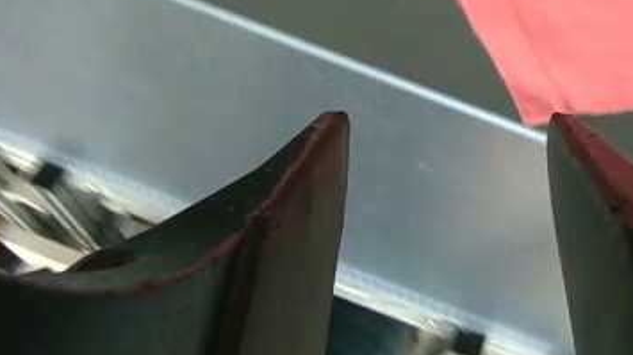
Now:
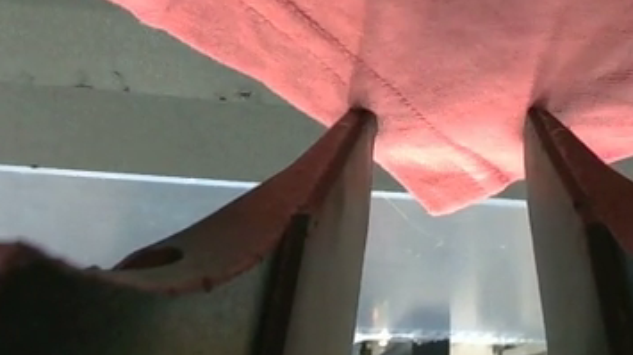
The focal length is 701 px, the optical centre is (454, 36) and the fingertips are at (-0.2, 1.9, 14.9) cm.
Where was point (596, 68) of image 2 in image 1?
[627, 41]
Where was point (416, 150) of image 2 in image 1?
[525, 73]
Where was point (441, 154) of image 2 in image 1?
[538, 80]
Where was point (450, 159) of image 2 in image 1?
[542, 86]
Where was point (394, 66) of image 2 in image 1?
[529, 15]
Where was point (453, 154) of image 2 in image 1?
[546, 82]
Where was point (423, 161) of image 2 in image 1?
[526, 83]
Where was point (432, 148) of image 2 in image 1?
[534, 75]
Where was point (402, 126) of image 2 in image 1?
[521, 56]
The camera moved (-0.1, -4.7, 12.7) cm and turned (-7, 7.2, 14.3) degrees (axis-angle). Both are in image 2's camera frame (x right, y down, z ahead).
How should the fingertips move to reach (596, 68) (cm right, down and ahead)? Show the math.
Match in image 1: (627, 41)
Lens distortion: small
Without the rotation = (627, 41) rotated by (7, -7.2, -14.3) degrees = (523, -75)
Parallax in y = -75 - 68 = -143 px
Pixels from centre = -75 - 36 = -111 px
Depth = (focal length * move down - pixels from centre * move ahead) / parallax = (701 * (-4.7) - (-111) * 12.7) / (-143) = (-3294.7 - (-1409.7)) / (-143) = -1885 / (-143) = 13.2 cm
Right of the camera = (x - centre x) * depth / focal length = (596 - 454) * 13.2 / 701 = 2.7 cm
Down from the camera = (y - centre y) * depth / focal length = (68 - 36) * 13.2 / 701 = 0.6 cm
Offset = (right, down, depth) - fingertips = (2.7, 0.6, 13.2) - (-0.2, 1.9, 14.9) = (2.9, -1.3, -1.7) cm
If I closed now, would that point be between the fingertips? no
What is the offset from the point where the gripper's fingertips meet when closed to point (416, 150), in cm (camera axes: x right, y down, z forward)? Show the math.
Match in image 1: (525, 73)
Lens distortion: small
Without the rotation = (525, 73) rotated by (7, -7.2, -14.3) degrees = (434, -20)
Parallax in y = -20 - 150 = -170 px
Pixels from centre = -20 - 36 = -56 px
Depth = (focal length * move down - pixels from centre * move ahead) / parallax = (701 * (-4.7) - (-56) * 12.7) / (-170) = (-3294.7 - (-711.2)) / (-170) = -2583.5 / (-170) = 15.2 cm
Right of the camera = (x - centre x) * depth / focal length = (416 - 454) * 15.2 / 701 = -0.8 cm
Down from the camera = (y - centre y) * depth / focal length = (150 - 36) * 15.2 / 701 = 2.5 cm
Offset = (right, down, depth) - fingertips = (-0.8, 2.5, 15.2) - (-0.2, 1.9, 14.9) = (-0.6, 0.6, 0.3) cm
If I closed now, would that point be between the fingertips? yes
